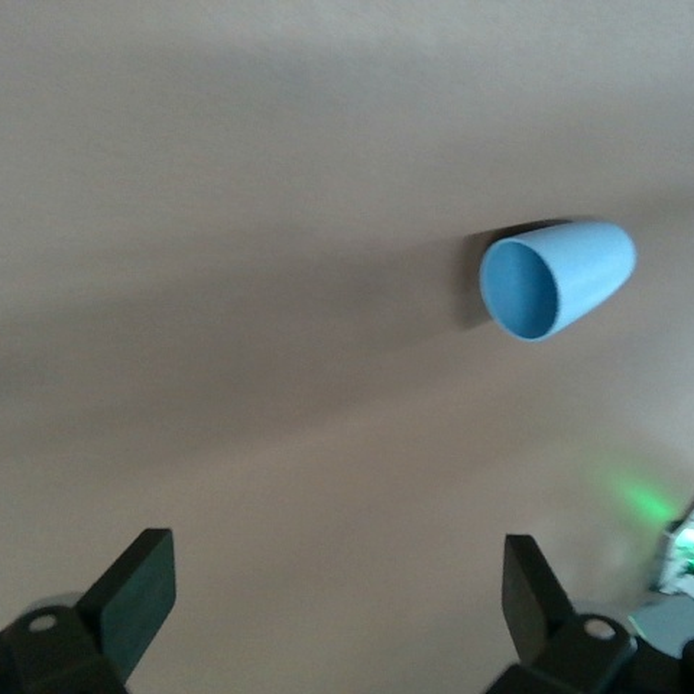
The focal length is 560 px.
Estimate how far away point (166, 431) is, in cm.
35.6
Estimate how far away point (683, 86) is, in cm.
47.0
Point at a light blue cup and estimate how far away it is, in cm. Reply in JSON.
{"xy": [580, 271], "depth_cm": 40.0}
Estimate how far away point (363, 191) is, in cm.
35.7
